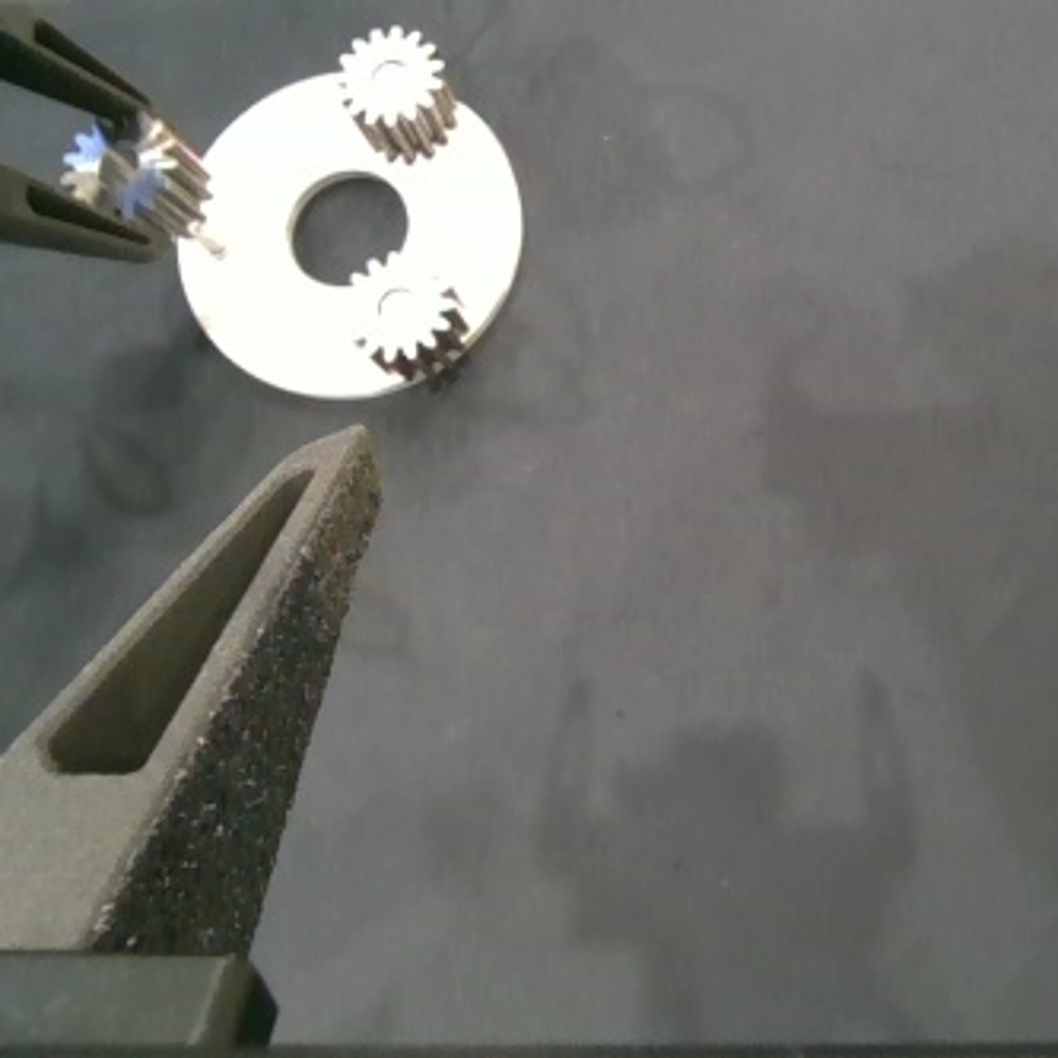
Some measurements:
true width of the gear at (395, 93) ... 3.7 centimetres
